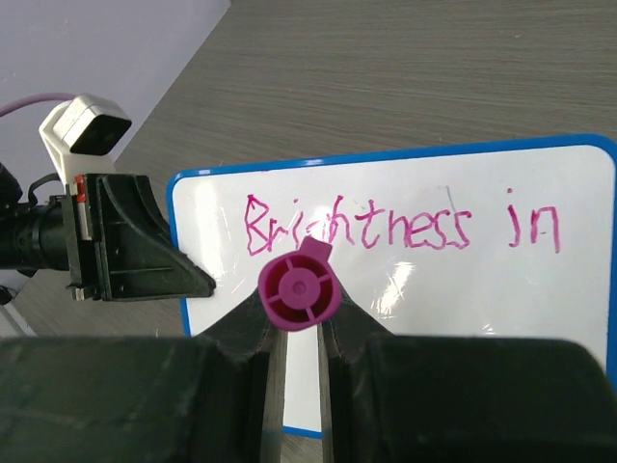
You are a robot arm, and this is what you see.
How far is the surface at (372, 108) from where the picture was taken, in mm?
452 mm
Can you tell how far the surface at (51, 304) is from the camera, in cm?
53.7 cm
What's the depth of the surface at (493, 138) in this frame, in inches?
14.5 in
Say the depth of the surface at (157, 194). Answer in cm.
54.8 cm
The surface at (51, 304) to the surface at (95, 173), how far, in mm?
353 mm
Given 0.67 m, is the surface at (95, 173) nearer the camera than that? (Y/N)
Y
